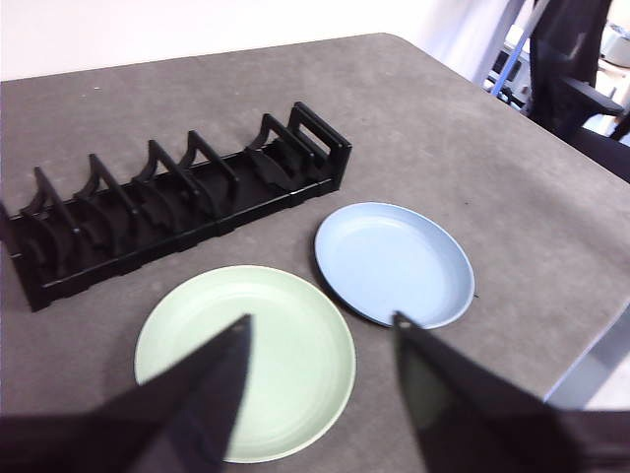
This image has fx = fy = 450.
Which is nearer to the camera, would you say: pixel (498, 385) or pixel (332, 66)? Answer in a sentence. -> Pixel (498, 385) is nearer.
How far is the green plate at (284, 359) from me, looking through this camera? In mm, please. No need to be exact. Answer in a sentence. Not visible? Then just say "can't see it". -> It's 441 mm away.
